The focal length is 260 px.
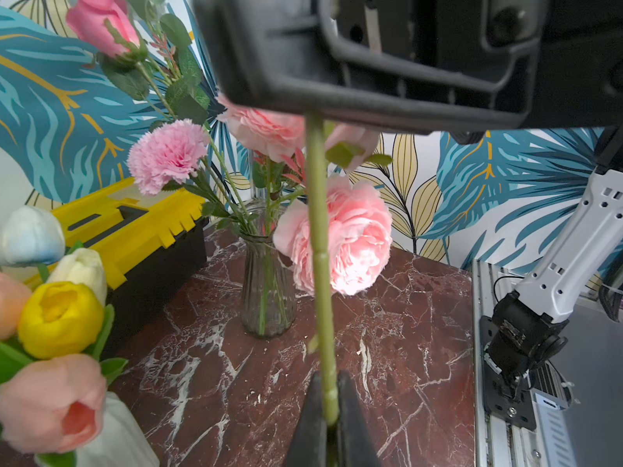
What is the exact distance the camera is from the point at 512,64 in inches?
2.37

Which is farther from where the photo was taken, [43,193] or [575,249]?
[43,193]

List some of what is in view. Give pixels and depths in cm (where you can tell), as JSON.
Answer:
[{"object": "tulips", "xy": [59, 318], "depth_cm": 13.6}, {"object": "glass vase", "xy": [266, 291]}]

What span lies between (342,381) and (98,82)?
651 mm

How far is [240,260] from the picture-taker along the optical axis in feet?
2.19

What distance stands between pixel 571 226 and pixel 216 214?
1.501ft

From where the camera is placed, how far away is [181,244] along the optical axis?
530 millimetres

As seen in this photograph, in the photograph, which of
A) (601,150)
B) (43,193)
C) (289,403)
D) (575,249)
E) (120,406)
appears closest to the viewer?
(120,406)

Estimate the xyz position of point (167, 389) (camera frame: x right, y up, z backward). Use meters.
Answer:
(-0.218, -0.223, -0.416)

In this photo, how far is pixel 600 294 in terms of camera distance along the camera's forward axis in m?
0.59

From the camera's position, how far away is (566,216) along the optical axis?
1.882 feet

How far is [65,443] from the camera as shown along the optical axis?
0.12m

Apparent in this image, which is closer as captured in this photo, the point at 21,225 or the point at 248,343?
the point at 21,225

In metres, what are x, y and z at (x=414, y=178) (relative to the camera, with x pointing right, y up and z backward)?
(0.284, 0.141, -0.697)

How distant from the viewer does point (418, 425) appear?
383mm

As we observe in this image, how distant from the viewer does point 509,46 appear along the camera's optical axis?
5.9 centimetres

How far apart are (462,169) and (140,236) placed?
2.287ft

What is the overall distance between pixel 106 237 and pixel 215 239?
1.068 ft
